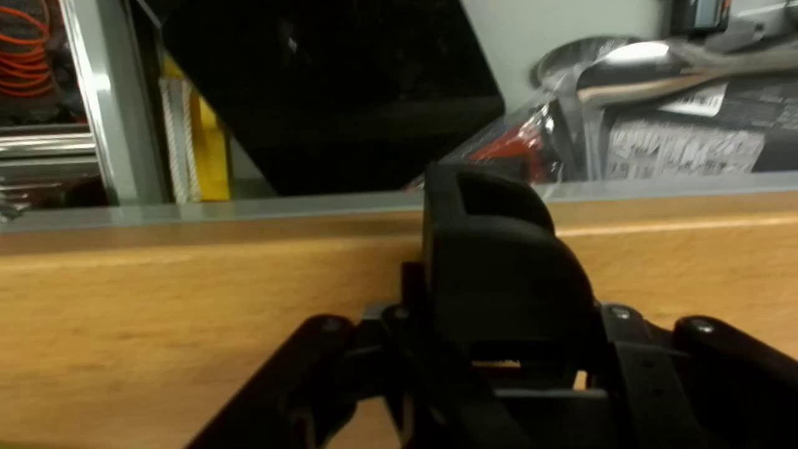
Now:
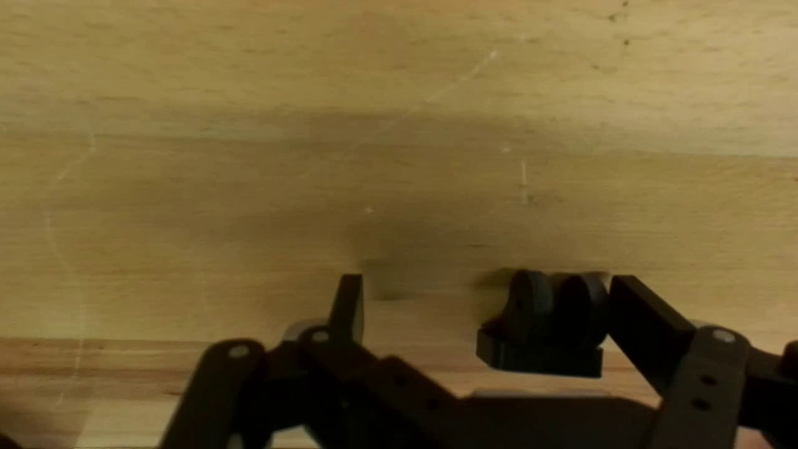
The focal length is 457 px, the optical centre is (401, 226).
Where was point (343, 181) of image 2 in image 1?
out of view
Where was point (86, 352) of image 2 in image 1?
out of view
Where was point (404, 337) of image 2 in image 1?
out of view
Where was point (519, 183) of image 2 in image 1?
out of view
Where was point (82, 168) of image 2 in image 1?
out of view
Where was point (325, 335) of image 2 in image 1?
on the gripper
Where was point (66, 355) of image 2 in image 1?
out of view
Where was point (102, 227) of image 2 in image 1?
out of view
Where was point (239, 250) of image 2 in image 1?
out of view
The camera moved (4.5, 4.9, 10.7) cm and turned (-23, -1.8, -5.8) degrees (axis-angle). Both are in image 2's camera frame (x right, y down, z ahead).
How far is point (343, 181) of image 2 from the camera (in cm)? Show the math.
In image 1: out of view, so can't triangulate
Depth ≈ 13.7 cm
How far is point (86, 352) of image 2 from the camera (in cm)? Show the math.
In image 1: out of view, so can't triangulate
Depth ≈ 19.4 cm
